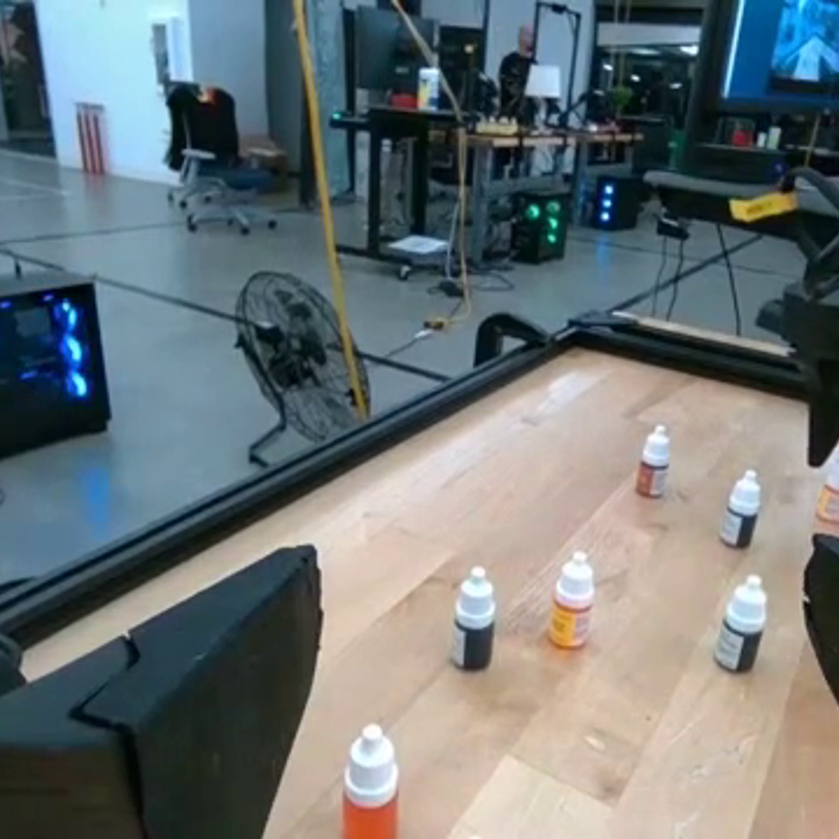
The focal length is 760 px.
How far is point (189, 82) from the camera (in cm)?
456.9
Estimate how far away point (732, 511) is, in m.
0.46
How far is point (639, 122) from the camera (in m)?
4.27
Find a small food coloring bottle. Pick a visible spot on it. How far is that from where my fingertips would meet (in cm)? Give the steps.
Where the fingertips would meet: at (558, 559), depth ≈ 11.0 cm
Small food coloring bottle: at (572, 590), depth ≈ 36.1 cm
Ahead = object depth − fingertip depth = 36.1 − 11.0 = 25.1 cm
Right of the fingertips ≈ 3.0 cm
Down from the fingertips ≈ 5.9 cm
Total distance = √(ahead² + right² + down²) = √(25.1² + 3.0² + 5.9²) = 26.0 cm
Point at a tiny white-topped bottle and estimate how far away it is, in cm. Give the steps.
Pixel: (744, 504)
Edge pixels: (733, 546), (752, 472)
Span in the image = √((752 − 733)² + (546 − 472)²) = 76 px
Physical span ≈ 4.8 cm
Distance = focal length × physical span ÷ span in the image = 760 × 4.8 ÷ 76 = 48.0 cm
